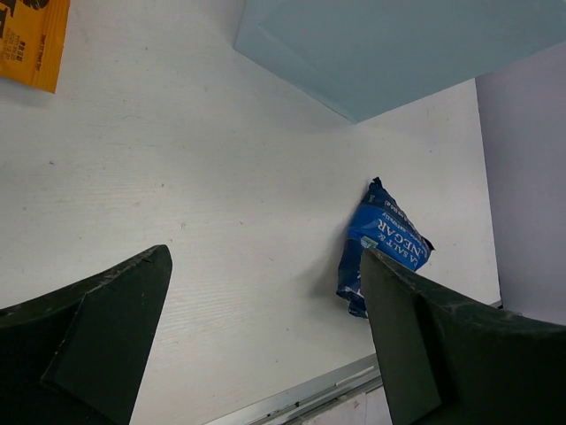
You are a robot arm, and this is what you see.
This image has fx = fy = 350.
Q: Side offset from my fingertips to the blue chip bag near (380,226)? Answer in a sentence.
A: Relative to the jaws, the side-to-side position of the blue chip bag near (380,226) is 0.142 m to the right.
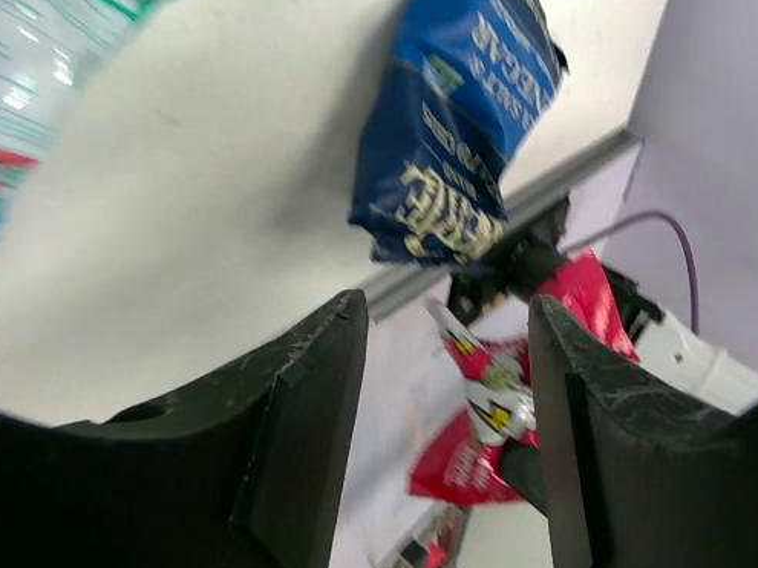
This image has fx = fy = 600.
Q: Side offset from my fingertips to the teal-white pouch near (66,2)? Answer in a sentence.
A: Relative to the jaws, the side-to-side position of the teal-white pouch near (66,2) is 0.112 m to the left.
